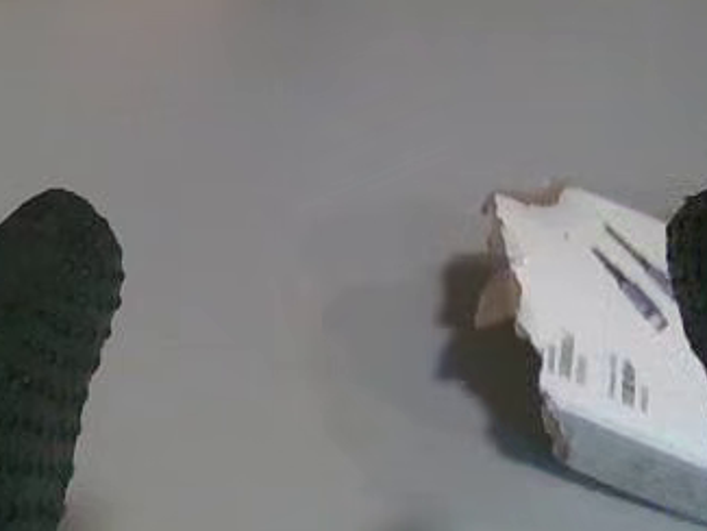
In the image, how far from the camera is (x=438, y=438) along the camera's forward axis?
0.221 meters

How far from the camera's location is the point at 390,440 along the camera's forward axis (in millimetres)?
218

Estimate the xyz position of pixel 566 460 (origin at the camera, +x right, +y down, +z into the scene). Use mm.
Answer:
(46, 42, 200)

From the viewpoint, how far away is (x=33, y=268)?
81 millimetres

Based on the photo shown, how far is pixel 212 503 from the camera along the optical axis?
7.68 inches

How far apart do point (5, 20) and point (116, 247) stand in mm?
348

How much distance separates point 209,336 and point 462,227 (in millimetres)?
103

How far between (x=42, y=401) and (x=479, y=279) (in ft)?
0.687

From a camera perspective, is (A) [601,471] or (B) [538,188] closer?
(A) [601,471]

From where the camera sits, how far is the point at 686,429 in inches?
7.36

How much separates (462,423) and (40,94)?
0.220 meters

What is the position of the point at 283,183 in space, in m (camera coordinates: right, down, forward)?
(-0.025, -0.029, 0.310)

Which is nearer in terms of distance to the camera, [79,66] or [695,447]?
[695,447]

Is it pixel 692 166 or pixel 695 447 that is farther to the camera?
pixel 692 166

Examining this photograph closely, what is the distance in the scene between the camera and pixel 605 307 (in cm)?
21.6

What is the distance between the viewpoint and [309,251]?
0.911ft

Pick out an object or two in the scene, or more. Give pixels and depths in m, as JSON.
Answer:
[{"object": "white carton", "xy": [627, 357], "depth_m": 0.201}]

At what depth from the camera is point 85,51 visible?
15.07 inches
